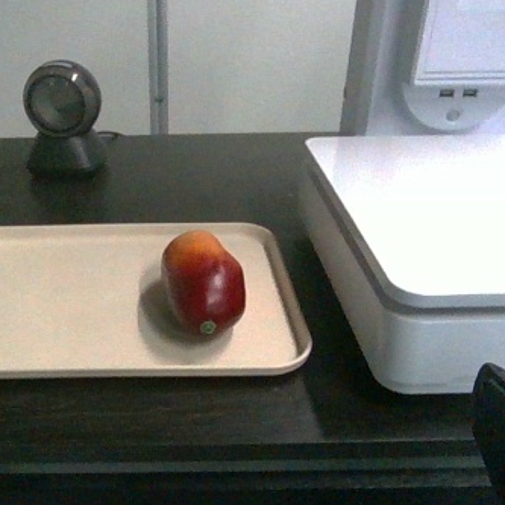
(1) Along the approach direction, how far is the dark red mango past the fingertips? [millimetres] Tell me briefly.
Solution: Looks like 293mm.
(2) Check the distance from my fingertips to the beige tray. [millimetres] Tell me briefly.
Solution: About 416mm.
